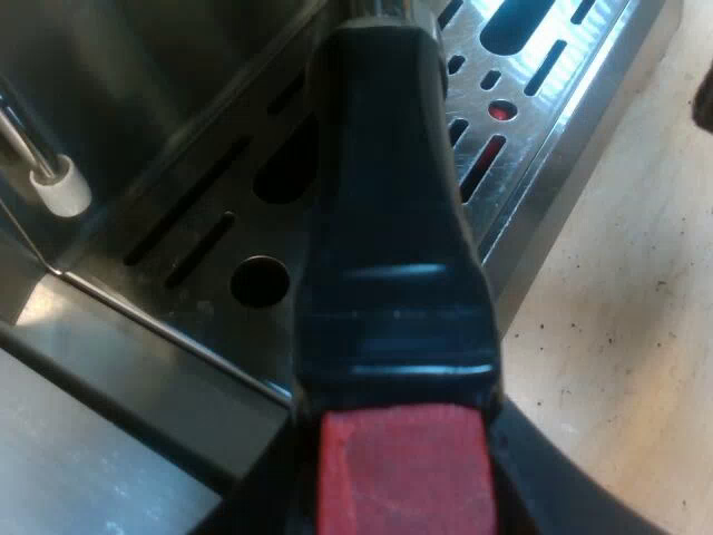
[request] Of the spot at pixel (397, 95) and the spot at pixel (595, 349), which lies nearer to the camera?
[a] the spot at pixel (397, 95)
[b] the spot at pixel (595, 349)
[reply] a
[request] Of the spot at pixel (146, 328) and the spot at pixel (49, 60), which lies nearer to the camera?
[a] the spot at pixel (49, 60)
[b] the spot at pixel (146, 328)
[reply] a
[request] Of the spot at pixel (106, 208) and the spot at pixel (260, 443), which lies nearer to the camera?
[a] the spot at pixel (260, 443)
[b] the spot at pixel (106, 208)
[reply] a
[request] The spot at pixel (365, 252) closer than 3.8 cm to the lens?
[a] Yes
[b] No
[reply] b
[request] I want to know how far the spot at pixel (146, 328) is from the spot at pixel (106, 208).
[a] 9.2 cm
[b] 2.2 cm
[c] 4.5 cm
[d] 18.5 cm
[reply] c
